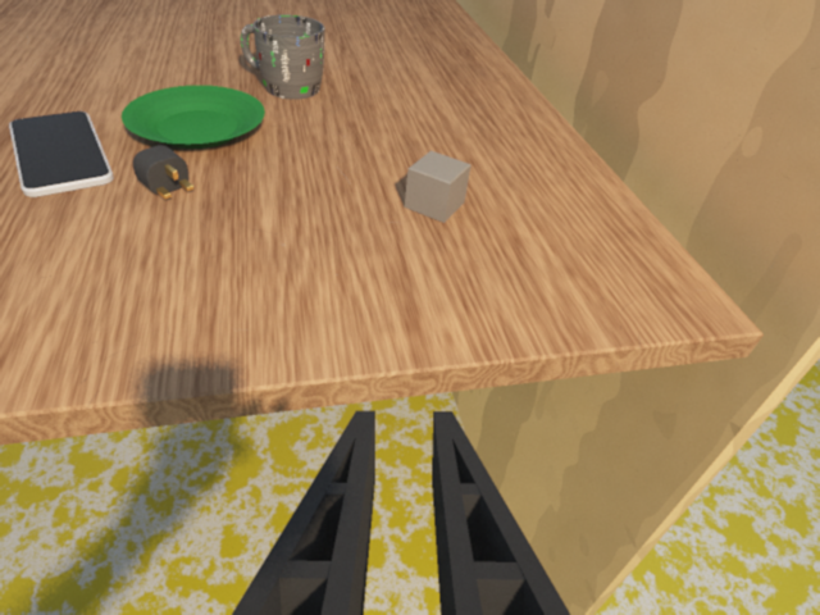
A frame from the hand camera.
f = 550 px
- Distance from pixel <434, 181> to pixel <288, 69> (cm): 28.6
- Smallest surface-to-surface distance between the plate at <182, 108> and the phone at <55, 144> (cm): 2.9
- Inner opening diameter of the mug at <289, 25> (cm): 7.9
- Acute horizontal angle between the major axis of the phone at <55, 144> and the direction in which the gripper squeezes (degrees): 59
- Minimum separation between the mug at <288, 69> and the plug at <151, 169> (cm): 20.1
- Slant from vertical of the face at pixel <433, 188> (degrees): 0
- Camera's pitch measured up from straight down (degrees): 47
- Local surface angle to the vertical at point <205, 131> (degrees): 90
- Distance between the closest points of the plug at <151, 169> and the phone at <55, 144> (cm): 2.6
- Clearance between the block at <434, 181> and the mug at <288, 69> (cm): 23.6
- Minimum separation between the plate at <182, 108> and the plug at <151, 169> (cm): 2.3
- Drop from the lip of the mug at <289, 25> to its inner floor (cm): 7.1
